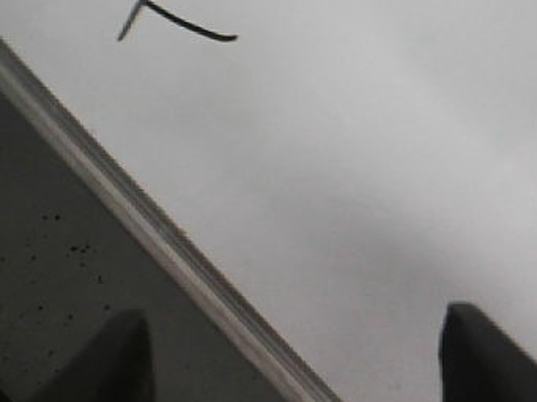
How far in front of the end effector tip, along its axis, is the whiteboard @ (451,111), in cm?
14.0
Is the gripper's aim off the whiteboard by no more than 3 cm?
no
